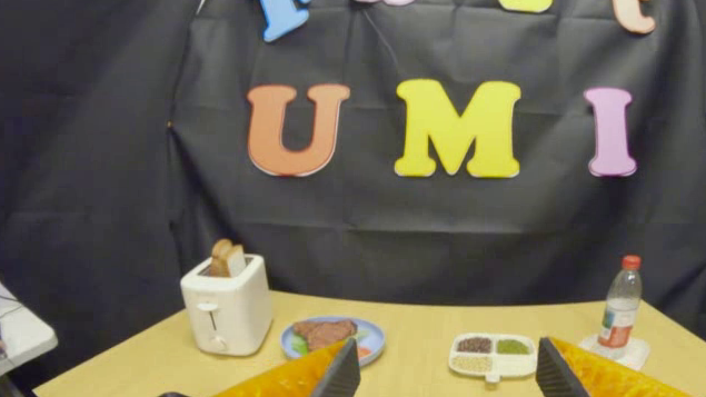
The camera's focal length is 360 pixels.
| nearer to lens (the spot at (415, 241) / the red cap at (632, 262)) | the red cap at (632, 262) |
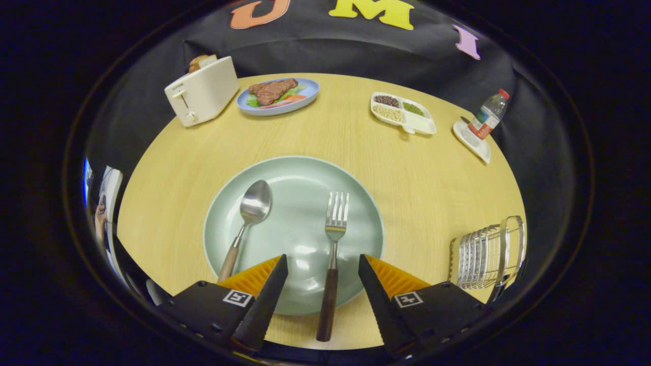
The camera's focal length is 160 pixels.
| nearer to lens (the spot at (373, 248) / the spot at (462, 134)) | the spot at (373, 248) |
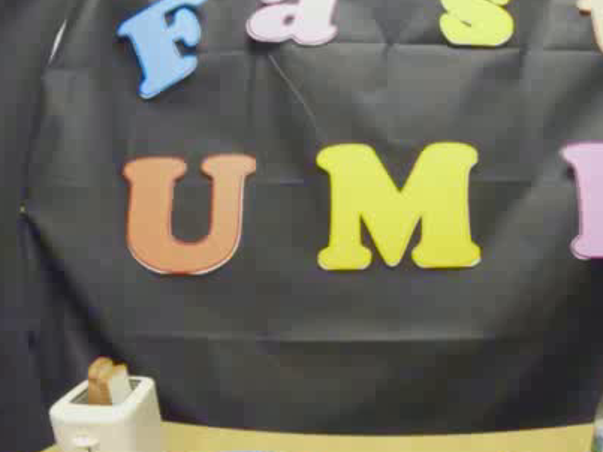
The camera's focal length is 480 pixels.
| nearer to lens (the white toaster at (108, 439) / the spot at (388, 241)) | the white toaster at (108, 439) |
